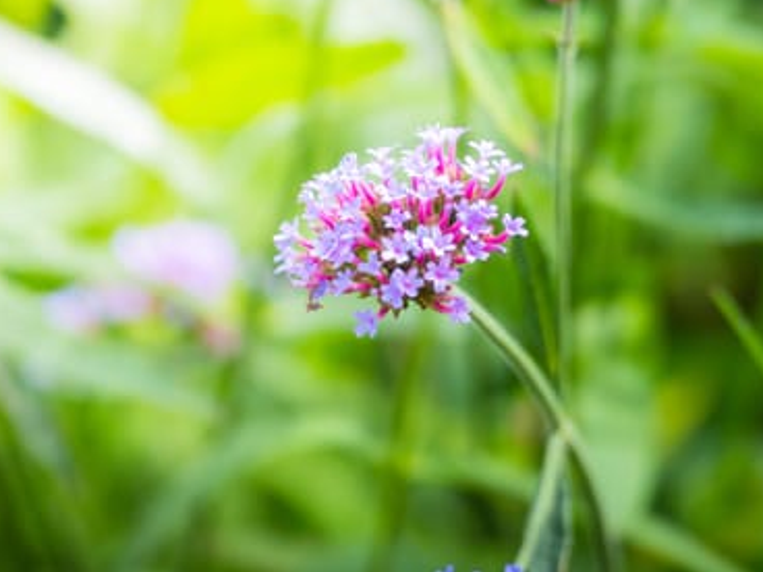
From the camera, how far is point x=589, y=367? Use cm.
57.5 centimeters
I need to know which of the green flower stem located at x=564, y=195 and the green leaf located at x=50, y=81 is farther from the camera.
the green leaf
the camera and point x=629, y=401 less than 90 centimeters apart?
yes
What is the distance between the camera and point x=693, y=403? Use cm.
68.8 centimeters
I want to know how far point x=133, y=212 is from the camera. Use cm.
75.0 centimeters
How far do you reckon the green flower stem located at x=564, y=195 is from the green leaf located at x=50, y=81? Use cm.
23.9 centimeters
